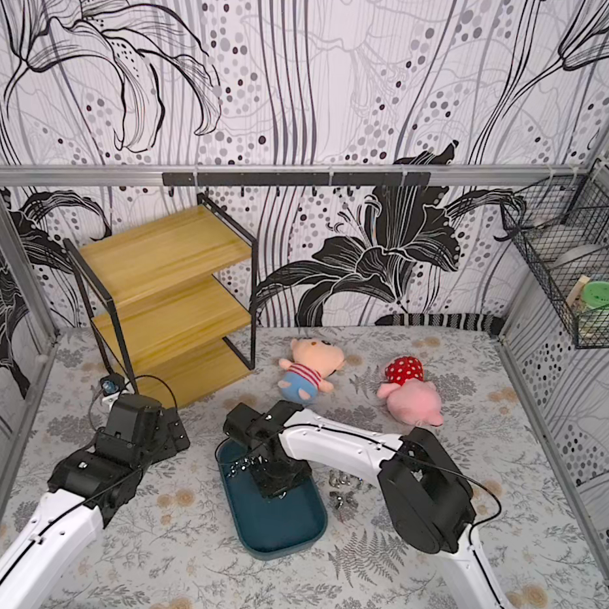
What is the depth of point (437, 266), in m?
1.138
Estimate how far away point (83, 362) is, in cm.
117.6
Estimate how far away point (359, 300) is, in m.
1.215
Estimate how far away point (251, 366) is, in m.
1.134
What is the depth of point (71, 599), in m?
0.828
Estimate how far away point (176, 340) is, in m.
0.989
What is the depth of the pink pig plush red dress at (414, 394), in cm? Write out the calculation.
Real size ≈ 18.3 cm
Endpoints: (385, 364), (444, 423)
Apparent size = √((444 − 385)² + (423 − 364)²) = 83 px
Focal length ≈ 480 px
Distance = focal length × real size / apparent size = 480 × 18.3 / 83 = 105.8 cm
